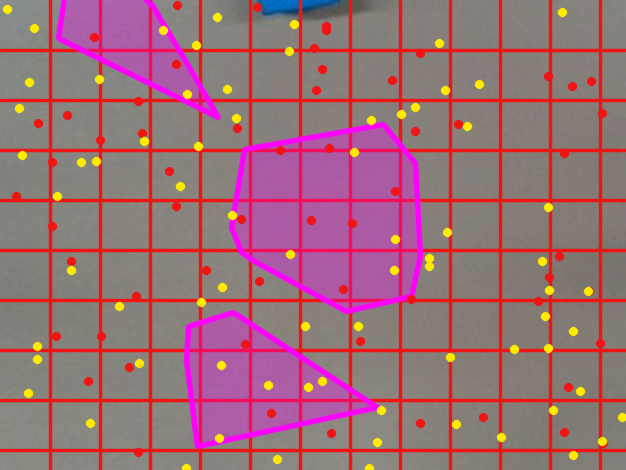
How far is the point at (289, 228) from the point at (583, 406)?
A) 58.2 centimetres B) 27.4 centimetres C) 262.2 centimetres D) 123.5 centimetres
B
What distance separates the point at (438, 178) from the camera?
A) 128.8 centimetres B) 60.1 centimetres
B
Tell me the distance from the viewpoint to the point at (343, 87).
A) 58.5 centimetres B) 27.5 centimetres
A
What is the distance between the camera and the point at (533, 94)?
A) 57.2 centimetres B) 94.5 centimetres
A
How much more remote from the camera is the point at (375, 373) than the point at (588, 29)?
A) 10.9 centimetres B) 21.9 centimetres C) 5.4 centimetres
A
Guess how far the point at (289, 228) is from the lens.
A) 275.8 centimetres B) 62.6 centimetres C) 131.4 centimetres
B
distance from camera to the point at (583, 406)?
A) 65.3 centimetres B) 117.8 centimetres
A
